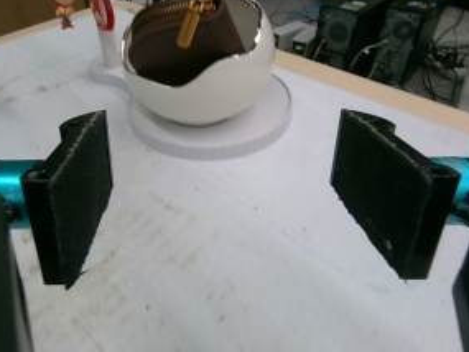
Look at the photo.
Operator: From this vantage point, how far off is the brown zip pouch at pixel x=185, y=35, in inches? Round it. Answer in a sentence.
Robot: Relative to the camera, the brown zip pouch at pixel x=185, y=35 sits at a depth of 10 inches.
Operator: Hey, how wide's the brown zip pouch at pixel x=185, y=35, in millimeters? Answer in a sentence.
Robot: A gripper closing on the brown zip pouch at pixel x=185, y=35 needs an opening of about 57 millimeters.
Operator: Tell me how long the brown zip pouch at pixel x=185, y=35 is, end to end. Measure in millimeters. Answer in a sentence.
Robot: The span of the brown zip pouch at pixel x=185, y=35 along its longest direction is 88 millimeters.
